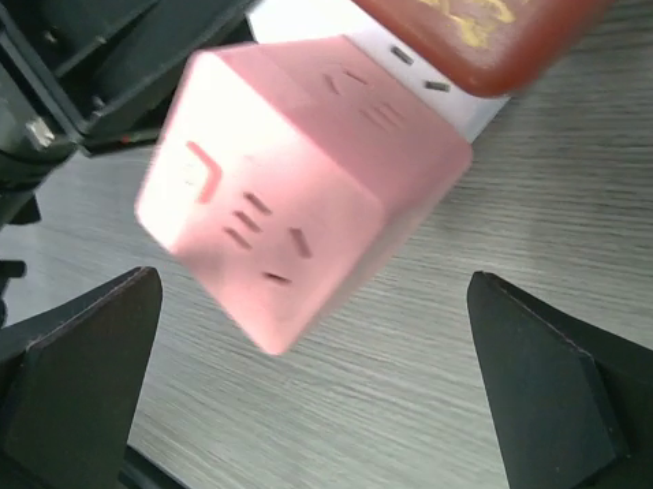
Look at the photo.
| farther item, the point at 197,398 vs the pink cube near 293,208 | the point at 197,398 |
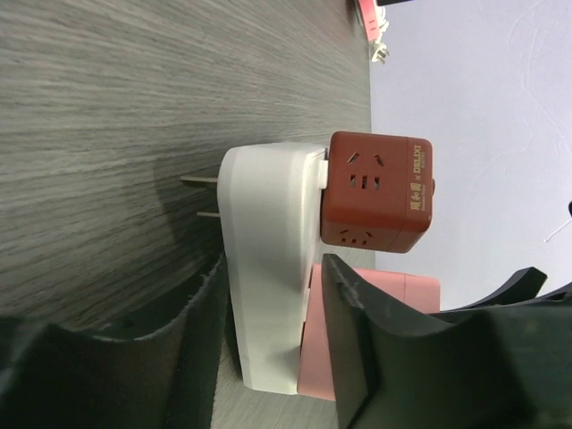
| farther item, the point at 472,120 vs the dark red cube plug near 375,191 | the point at 472,120 |
